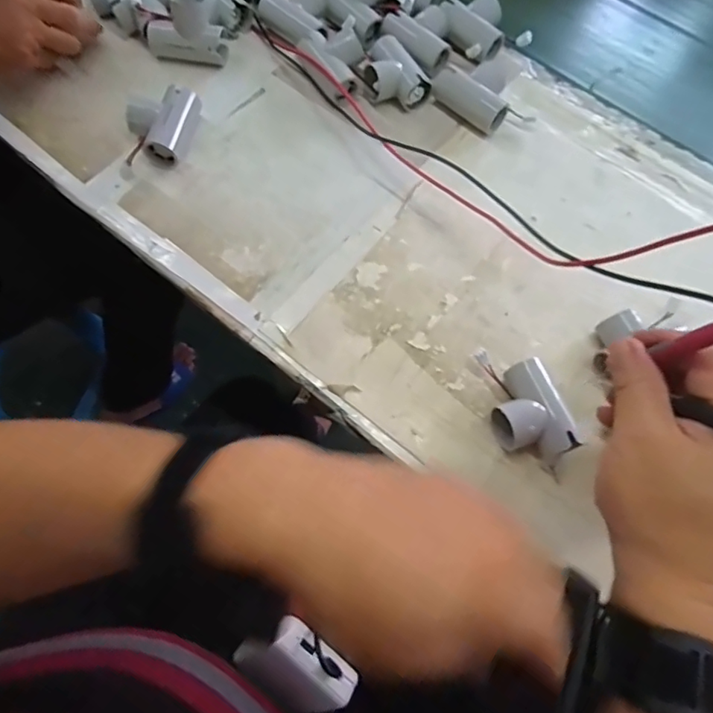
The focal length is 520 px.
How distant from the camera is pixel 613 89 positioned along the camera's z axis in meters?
0.591

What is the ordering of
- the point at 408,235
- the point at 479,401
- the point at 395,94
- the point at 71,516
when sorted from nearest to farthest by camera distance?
the point at 71,516
the point at 479,401
the point at 408,235
the point at 395,94

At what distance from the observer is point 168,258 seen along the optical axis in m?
0.470

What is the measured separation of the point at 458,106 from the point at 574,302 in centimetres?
23.6

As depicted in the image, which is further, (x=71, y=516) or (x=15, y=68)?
(x=15, y=68)

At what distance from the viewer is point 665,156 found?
536mm

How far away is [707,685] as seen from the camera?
0.740 feet

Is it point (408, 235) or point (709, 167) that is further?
point (709, 167)

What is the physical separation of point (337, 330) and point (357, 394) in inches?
2.32

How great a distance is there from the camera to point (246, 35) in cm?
57.1

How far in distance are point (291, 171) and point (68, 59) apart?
0.879 ft

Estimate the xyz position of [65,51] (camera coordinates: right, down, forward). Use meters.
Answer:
(-0.294, -0.309, 0.529)

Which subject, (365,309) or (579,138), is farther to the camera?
(579,138)

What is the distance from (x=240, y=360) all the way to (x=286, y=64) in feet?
2.636

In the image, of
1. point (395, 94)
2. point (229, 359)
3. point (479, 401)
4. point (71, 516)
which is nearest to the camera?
point (71, 516)

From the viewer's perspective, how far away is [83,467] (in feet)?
0.939

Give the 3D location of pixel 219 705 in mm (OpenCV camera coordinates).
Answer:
(-80, 204, 304)

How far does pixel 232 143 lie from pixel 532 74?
332mm

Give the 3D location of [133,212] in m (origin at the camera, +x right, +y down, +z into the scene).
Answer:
(-0.207, -0.134, 0.486)

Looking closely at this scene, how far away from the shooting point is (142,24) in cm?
54.3

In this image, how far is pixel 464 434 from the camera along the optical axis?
1.357ft

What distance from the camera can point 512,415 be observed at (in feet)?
1.277

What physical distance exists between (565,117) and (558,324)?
0.800 ft
